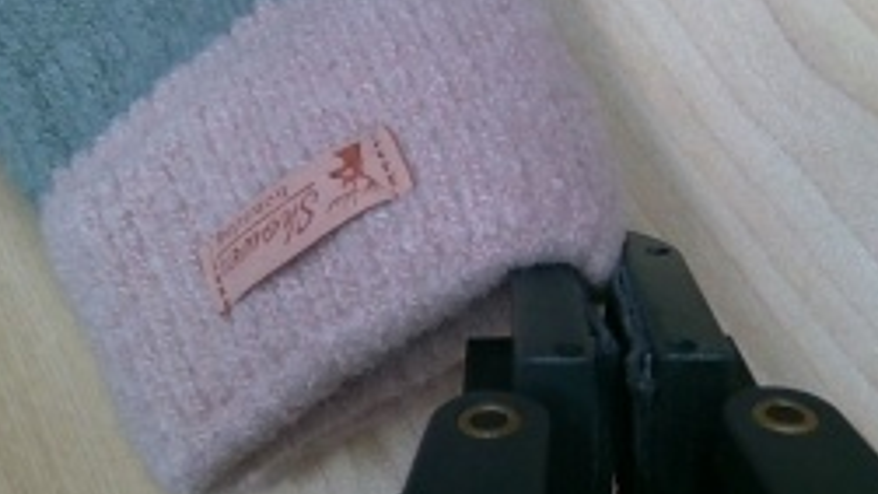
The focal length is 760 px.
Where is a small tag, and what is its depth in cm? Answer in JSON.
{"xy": [358, 180], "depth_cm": 9.7}
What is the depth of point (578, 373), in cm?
7.6
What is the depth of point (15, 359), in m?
0.149
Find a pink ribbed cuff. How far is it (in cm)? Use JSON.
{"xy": [407, 47], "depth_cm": 11.3}
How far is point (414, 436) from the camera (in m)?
0.134
